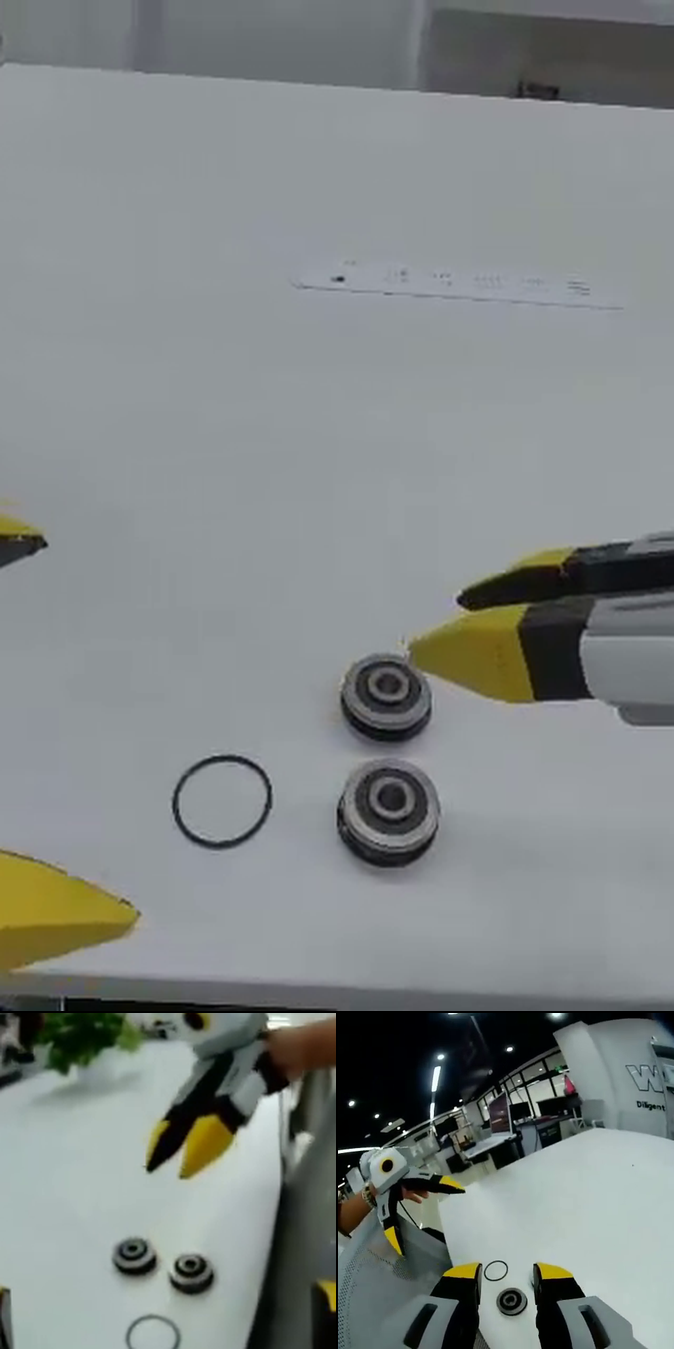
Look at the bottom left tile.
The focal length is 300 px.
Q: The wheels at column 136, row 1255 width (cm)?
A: Approximately 4.3cm.
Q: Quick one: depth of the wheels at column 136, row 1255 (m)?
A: Close to 0.280m.
